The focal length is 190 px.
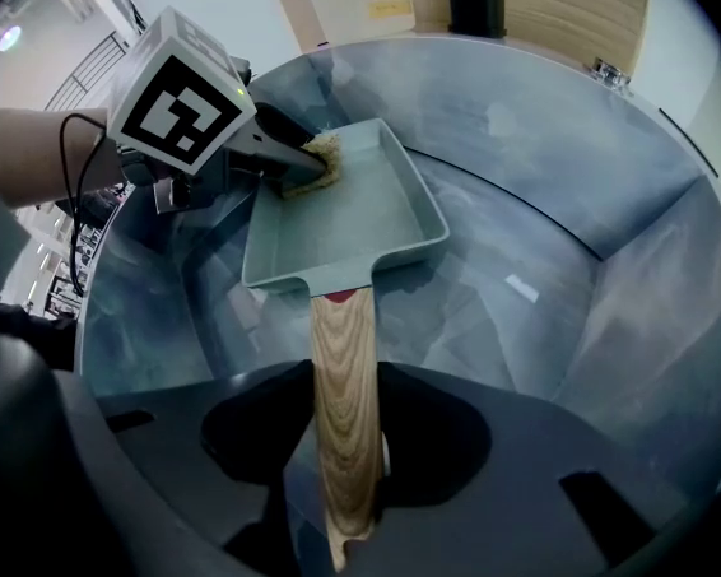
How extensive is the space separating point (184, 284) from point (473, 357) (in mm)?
333

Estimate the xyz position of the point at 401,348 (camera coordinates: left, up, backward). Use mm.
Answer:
(-30, -43, -136)

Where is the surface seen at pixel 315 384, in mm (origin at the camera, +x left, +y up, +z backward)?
(24, -52, -97)

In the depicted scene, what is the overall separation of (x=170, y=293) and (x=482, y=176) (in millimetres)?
385

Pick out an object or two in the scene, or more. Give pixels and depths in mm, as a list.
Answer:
- square grey-green pan [343, 214]: 188 mm
- wooden handle [345, 422]: 84 mm

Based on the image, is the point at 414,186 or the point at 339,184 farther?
the point at 339,184

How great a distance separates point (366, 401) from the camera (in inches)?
3.45

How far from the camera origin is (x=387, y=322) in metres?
0.145

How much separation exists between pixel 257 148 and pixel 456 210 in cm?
18.4

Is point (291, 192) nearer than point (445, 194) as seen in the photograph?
No

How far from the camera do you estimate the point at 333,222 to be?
0.187 meters

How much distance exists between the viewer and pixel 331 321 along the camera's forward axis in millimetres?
112

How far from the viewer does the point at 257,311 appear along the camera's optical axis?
0.169 metres

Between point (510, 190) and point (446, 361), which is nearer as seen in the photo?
point (446, 361)

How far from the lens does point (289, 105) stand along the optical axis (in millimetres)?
189

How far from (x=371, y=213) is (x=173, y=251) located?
0.282 m

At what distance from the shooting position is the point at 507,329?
0.125m

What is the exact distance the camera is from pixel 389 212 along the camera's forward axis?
177mm
